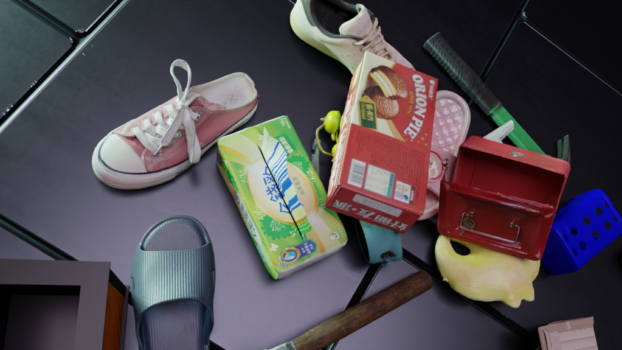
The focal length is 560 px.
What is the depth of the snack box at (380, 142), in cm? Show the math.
Edges: (403, 65), (368, 223)
Actual size across the view ≈ 21.4 cm
Size in the image = √((403 − 368)² + (223 − 65)²) = 162 px
Depth = focal length × actual size ÷ size in the image = 560 × 21.4 ÷ 162 = 74.0 cm
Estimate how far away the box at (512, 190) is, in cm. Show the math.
Edges: (442, 181), (555, 213)
Actual size across the view ≈ 16.7 cm
Size in the image = √((555 − 442)² + (213 − 181)²) = 117 px
Depth = focal length × actual size ÷ size in the image = 560 × 16.7 ÷ 117 = 79.9 cm
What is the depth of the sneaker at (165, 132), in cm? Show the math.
Edges: (119, 188), (237, 72)
Actual size across the view ≈ 21.4 cm
Size in the image = √((237 − 119)² + (188 − 72)²) = 165 px
Depth = focal length × actual size ÷ size in the image = 560 × 21.4 ÷ 165 = 72.6 cm
